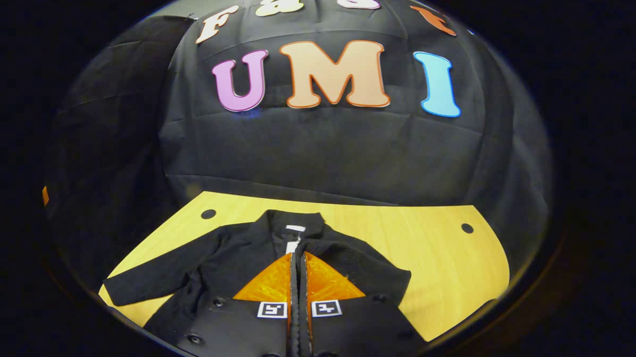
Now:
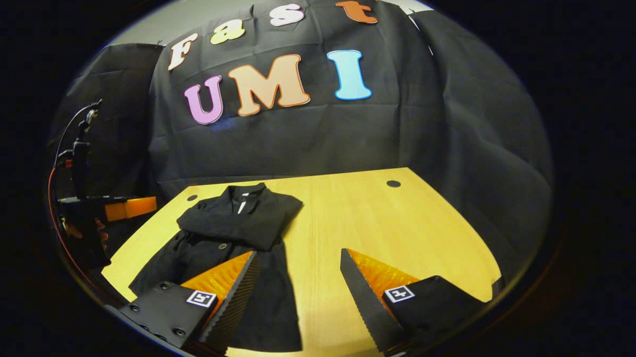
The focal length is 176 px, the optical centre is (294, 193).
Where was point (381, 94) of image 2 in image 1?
[468, 116]
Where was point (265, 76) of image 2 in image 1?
[335, 61]
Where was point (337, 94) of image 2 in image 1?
[423, 104]
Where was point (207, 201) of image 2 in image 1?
[232, 228]
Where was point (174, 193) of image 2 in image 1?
[185, 194]
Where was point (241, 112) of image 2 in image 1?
[291, 102]
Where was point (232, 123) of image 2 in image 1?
[275, 116]
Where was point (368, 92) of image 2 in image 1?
[457, 111]
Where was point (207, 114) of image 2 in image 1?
[240, 98]
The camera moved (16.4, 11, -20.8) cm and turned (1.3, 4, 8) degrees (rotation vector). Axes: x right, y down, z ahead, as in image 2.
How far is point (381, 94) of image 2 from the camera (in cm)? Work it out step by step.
In image 1: (468, 116)
Lens distortion: too large to triangulate
Depth by eye ≈ 58.5 cm
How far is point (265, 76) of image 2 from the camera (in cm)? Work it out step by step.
In image 1: (335, 61)
Lens distortion: too large to triangulate
Depth by eye ≈ 64.4 cm
